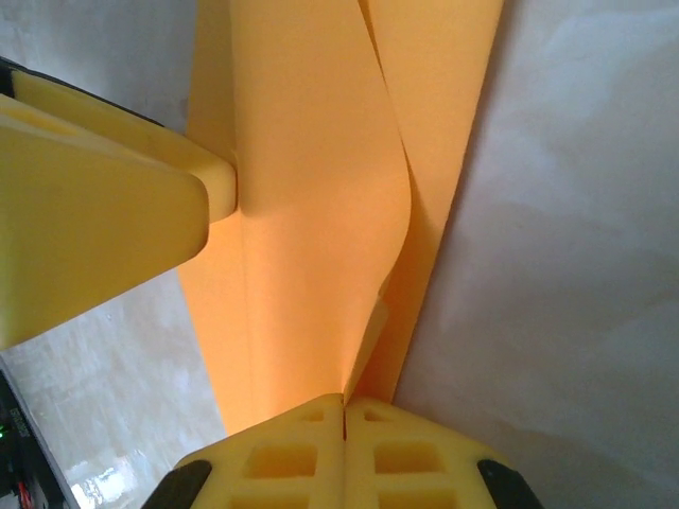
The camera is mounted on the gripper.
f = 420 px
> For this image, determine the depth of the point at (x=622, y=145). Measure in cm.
5.8 cm.
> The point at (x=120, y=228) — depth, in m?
0.069 m.
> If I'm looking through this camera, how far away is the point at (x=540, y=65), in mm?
64 mm.
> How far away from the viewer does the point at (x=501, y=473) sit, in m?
0.060 m.
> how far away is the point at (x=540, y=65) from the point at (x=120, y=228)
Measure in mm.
72 mm.
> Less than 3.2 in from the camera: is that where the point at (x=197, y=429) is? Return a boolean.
False
